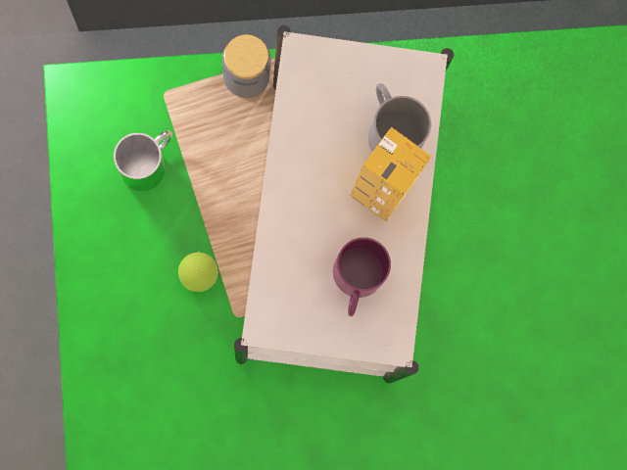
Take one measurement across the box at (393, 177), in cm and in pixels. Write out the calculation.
Physical size ≈ 7.3 cm
Edge pixels: (367, 158), (409, 189)
Size in pixels = √((409 - 367)² + (189 - 158)²) = 52 px
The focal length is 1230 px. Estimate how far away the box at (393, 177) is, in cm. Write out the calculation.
Depth = focal length × physical size / size in pixels = 1230 × 7.3 / 52 = 172.7 cm
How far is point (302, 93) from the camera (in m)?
1.973
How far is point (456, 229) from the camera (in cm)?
226.4
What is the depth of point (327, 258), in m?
1.931
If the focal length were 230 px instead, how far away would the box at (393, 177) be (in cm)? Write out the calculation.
Depth = focal length × physical size / size in pixels = 230 × 7.3 / 52 = 32.3 cm
